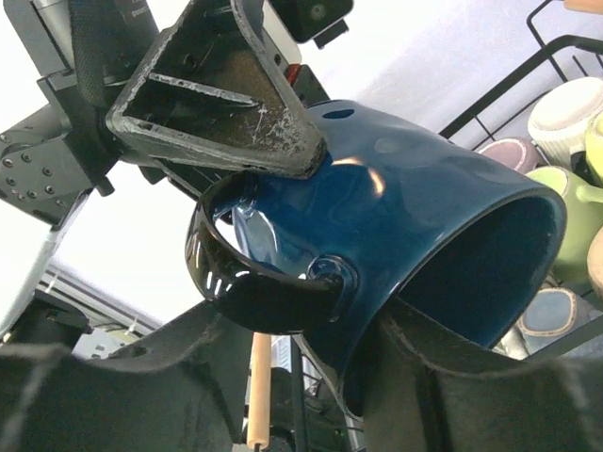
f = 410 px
Question: What's the range from the camera to the handle at (254, 283), in mm? No need to be exact.
Answer: 92 mm

Question: What's the range from the camera to the spot at (427, 141), in mm? No need to be exact.
Answer: 119 mm

Question: What's the range from the camera to the spot at (304, 314), in mm? No need to be exact.
Answer: 96 mm

Question: What's the range from the camera to the spot at (240, 330), in mm? No need to be exact.
Answer: 103 mm

Question: What's the range from the camera to the spot at (165, 350), in mm? No need to be exact.
Answer: 74 mm

